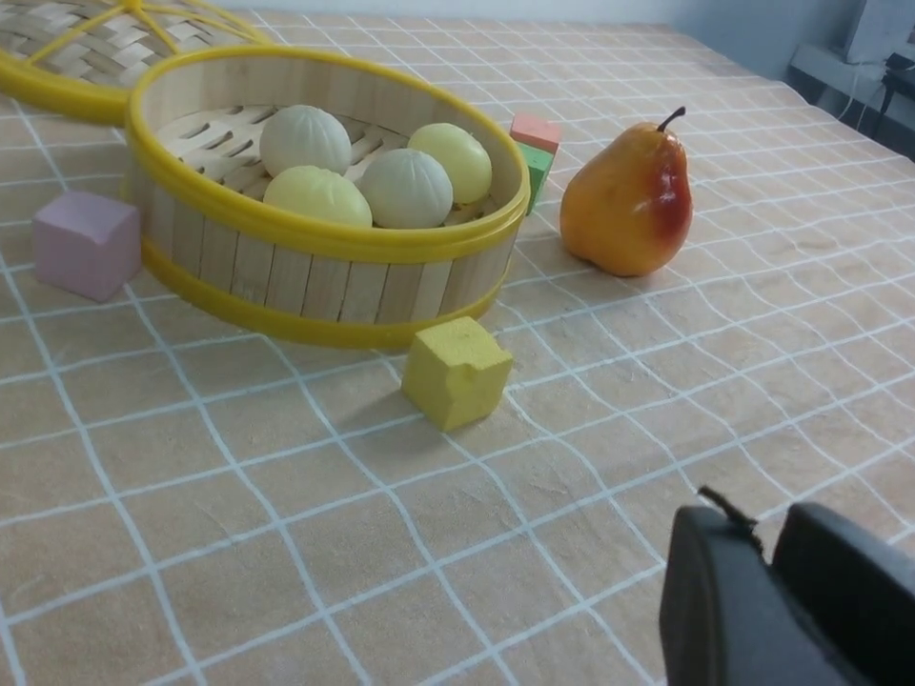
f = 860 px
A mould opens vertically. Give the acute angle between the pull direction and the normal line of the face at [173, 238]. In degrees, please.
89 deg
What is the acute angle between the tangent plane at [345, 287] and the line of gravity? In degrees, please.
1 deg
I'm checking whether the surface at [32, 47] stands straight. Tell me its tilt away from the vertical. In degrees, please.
74 deg
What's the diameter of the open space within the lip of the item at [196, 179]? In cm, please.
21.8 cm
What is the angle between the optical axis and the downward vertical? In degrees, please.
56 deg
